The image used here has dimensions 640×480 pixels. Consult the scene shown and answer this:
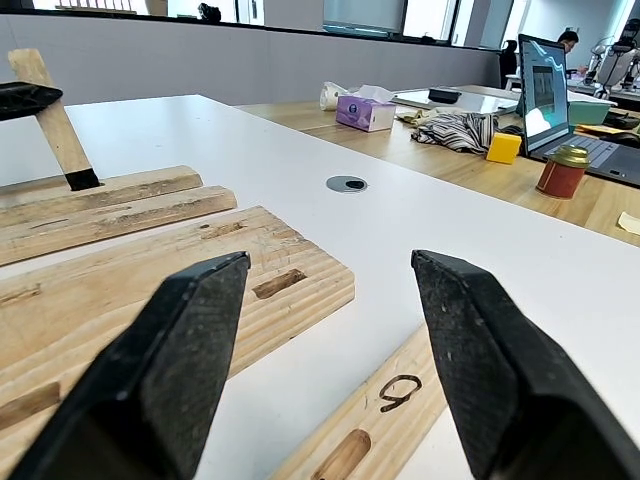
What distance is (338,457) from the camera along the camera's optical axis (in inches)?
5.09

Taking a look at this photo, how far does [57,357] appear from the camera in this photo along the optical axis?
0.527 ft

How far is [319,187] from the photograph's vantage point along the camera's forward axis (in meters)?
0.427

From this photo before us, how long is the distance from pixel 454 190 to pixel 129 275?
0.403m

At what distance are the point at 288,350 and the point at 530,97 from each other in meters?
0.757

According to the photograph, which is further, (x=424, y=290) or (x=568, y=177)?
(x=568, y=177)

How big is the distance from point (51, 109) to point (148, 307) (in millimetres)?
361

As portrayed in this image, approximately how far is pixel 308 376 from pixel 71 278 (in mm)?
176

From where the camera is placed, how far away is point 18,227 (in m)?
0.272

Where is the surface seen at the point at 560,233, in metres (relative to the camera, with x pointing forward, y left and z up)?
(0.350, -0.270, 0.019)

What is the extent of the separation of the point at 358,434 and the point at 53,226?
0.316 m

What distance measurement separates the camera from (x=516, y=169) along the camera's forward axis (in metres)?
0.571

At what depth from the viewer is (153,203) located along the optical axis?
1.064 feet

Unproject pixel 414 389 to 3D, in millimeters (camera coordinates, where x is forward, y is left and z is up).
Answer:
(157, -46, -72)

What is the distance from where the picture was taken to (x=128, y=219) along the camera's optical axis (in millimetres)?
296

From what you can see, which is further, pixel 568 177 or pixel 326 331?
pixel 568 177

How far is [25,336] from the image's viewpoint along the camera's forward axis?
6.69 inches

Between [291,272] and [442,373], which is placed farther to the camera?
[291,272]

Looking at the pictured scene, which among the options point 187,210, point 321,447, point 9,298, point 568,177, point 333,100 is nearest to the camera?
point 321,447

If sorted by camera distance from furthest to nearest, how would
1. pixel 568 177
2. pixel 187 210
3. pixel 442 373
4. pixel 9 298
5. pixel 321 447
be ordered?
pixel 568 177
pixel 187 210
pixel 9 298
pixel 321 447
pixel 442 373

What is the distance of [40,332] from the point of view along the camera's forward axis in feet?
0.566

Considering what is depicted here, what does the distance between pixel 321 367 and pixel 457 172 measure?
1.560ft

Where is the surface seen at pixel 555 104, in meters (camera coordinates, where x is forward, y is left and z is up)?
(0.763, -0.579, 0.368)
